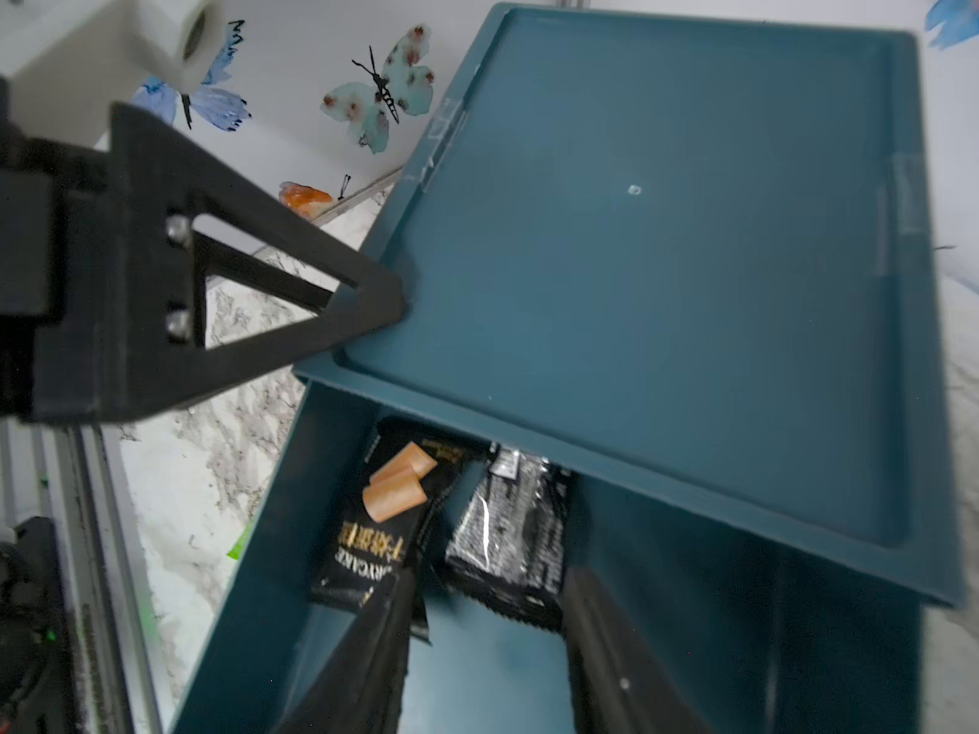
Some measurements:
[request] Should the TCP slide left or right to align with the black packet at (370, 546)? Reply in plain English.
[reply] From the hand's current position, the black packet at (370, 546) is to the left.
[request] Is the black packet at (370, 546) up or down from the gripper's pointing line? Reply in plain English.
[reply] To aim directly at the black packet at (370, 546), the end effector must shift, in its own frame, down.
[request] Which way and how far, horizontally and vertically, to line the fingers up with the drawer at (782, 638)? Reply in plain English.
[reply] Lining the jaws up with the drawer at (782, 638) requires a translation of 10.9 cm to the right and 6.0 cm down.
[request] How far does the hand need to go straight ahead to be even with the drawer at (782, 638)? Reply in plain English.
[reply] Counting only the direction the gripper points, the drawer at (782, 638) is ahead of the jaw tips by 2.9 cm.
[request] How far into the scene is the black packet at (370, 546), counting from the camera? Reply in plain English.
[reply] Along the camera's viewing axis, the black packet at (370, 546) is 15.9 cm out.
